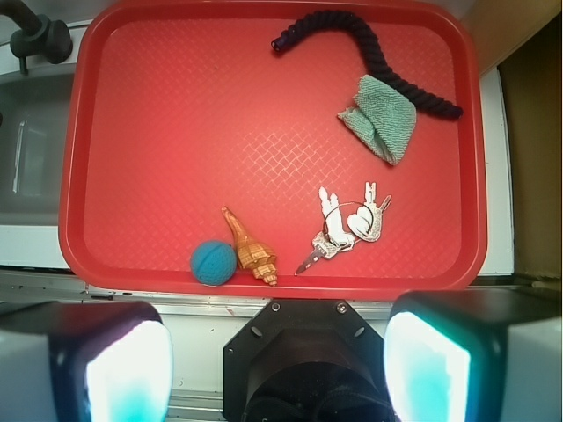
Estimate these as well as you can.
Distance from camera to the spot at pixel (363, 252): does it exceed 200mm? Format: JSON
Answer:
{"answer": true}
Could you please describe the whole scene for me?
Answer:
A red tray with rounded corners holds a dark twisted rope, a folded green cloth, a bunch of keys on a ring, a brownish-orange spiral shell and a blue ball. Part of a grey sink with a dark tap is visible to the left of the tray. At the bottom of the view are dark gripper parts, with two brightly glowing areas on either side.
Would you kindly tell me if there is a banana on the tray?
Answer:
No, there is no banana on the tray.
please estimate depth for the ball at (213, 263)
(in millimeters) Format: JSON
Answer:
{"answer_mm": 260}
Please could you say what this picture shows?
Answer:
The picture shows a top-down view of a red tray holding a few small items, including keys, a shell, a ball, a cloth and a piece of rope, with parts of a gripper in the foreground.
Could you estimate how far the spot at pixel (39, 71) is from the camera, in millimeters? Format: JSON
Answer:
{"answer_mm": 328}
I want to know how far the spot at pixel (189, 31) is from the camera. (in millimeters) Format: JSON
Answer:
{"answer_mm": 309}
